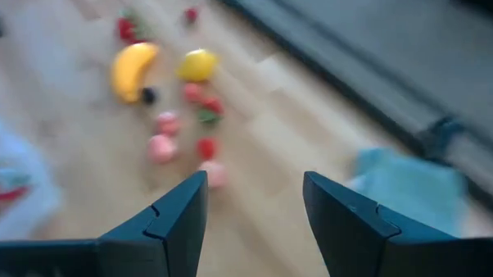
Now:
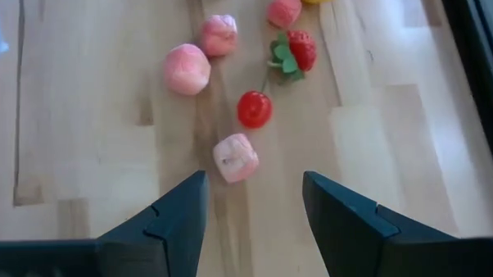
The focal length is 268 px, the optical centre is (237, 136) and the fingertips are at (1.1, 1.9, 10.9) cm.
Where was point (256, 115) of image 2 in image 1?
[209, 149]
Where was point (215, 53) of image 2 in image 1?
[171, 132]
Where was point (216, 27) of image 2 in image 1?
[164, 120]
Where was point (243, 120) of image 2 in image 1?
[204, 155]
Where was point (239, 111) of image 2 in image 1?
[199, 153]
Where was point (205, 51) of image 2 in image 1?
[165, 134]
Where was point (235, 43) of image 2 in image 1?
[177, 121]
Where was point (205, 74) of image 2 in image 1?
[172, 144]
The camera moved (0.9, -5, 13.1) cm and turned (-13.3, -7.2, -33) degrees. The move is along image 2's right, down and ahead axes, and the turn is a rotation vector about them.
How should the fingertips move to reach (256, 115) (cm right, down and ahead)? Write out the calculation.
Same point in image 1: (209, 149)
Lens distortion: small
Without the rotation = (209, 149) rotated by (13.3, 7.2, 33) degrees = (256, 81)
Parallax in y = 81 − 115 = -34 px
Pixels from centre = 81 − 136 = -55 px
Depth = (focal length × move down − pixels from centre × move ahead) / parallax = (268 × (-5) − (-55) × 13.1) / (-34) = (-1340 − (-720.5)) / (-34) = -619.5 / (-34) = 18.2 cm
Right of the camera = (x − centre x) × depth / focal length = (256 − 237) × 18.2 / 268 = 1.3 cm
Down from the camera = (y − centre y) × depth / focal length = (115 − 136) × 18.2 / 268 = -1.4 cm
From the fingertips = (right, down, depth) − fingertips = (1.3, -1.4, 18.2) − (1.1, 1.9, 10.9) = (0.2, -3.3, 7.3) cm
Between the fingers? no
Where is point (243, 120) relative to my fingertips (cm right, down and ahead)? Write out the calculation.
Same point in image 1: (204, 155)
Lens distortion: small
Without the rotation = (204, 155) rotated by (13.3, 7.2, 33) degrees = (248, 84)
Parallax in y = 84 − 120 = -36 px
Pixels from centre = 84 − 136 = -52 px
Depth = (focal length × move down − pixels from centre × move ahead) / parallax = (268 × (-5) − (-52) × 13.1) / (-36) = (-1340 − (-681.2)) / (-36) = -658.8 / (-36) = 18.3 cm
Right of the camera = (x − centre x) × depth / focal length = (243 − 237) × 18.3 / 268 = 0.4 cm
Down from the camera = (y − centre y) × depth / focal length = (120 − 136) × 18.3 / 268 = -1.1 cm
From the fingertips = (right, down, depth) − fingertips = (0.4, -1.1, 18.3) − (1.1, 1.9, 10.9) = (-0.7, -3.0, 7.4) cm
Between the fingers? no
